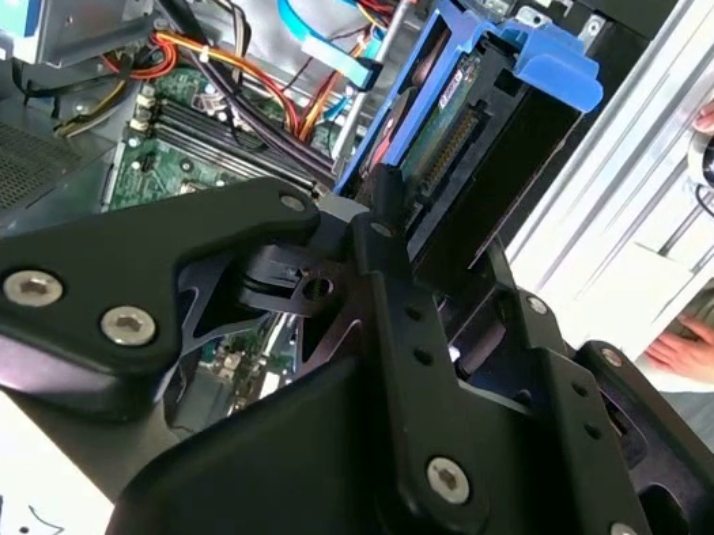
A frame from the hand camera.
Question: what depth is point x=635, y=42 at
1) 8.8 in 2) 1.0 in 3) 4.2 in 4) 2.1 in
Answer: 1)

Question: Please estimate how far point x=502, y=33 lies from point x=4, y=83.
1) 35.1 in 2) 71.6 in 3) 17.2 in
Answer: 3)

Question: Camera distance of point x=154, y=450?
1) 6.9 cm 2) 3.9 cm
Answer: 1)

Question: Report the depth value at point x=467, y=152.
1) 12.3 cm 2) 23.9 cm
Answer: 1)

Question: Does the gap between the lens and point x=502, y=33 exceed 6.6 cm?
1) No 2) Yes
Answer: 2)

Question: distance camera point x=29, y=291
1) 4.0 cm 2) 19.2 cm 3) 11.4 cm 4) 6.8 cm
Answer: 4)

